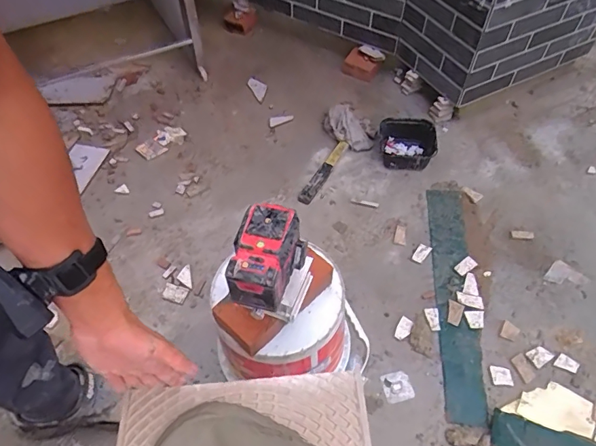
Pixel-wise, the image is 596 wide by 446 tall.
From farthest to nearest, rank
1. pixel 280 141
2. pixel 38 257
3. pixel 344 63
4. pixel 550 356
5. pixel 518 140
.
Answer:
pixel 344 63 → pixel 518 140 → pixel 280 141 → pixel 550 356 → pixel 38 257

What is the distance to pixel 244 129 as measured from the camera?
1589 mm

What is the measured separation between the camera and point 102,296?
469 millimetres

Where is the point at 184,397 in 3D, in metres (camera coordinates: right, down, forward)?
(-0.144, 0.222, 0.586)

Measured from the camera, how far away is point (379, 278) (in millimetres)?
1200

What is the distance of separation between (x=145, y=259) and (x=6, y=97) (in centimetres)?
89.5

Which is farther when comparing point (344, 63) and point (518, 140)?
point (344, 63)

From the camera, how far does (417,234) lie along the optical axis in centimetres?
130.6

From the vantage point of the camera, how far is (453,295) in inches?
45.88

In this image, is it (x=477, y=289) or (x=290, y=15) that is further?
(x=290, y=15)

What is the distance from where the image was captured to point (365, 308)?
1.125 metres

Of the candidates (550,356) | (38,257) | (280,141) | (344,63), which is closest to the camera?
(38,257)

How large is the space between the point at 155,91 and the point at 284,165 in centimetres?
56.4

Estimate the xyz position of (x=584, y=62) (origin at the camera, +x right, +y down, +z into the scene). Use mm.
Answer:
(1477, -829, 2382)

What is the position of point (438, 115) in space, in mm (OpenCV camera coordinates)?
(590, -453, 1943)

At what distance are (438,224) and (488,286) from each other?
25.8cm

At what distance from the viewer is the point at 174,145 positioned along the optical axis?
147.3 centimetres

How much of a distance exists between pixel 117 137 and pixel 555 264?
1.358 meters

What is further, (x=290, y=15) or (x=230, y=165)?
(x=290, y=15)

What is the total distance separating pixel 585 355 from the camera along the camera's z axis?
1.034 m

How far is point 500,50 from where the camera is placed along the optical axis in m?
2.003

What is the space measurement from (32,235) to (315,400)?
0.370 meters

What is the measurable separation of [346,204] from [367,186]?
11.7 cm
